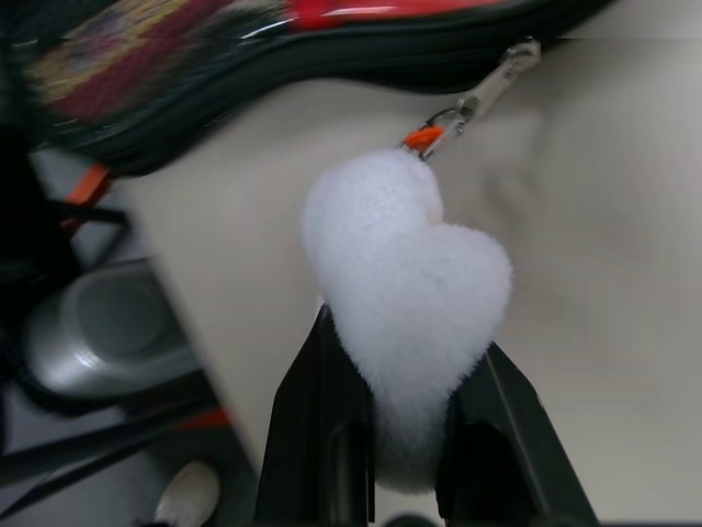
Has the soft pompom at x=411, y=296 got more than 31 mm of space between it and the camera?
yep
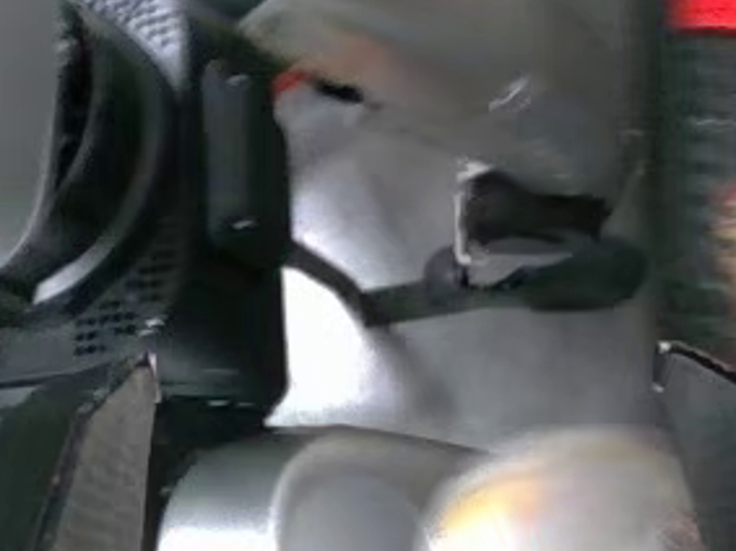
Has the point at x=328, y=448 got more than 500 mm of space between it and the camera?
nope
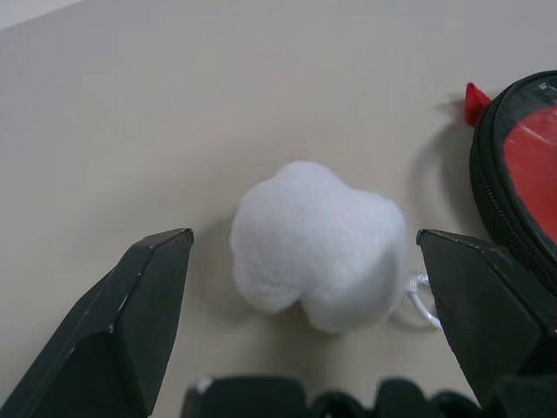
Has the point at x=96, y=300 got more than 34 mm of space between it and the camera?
yep
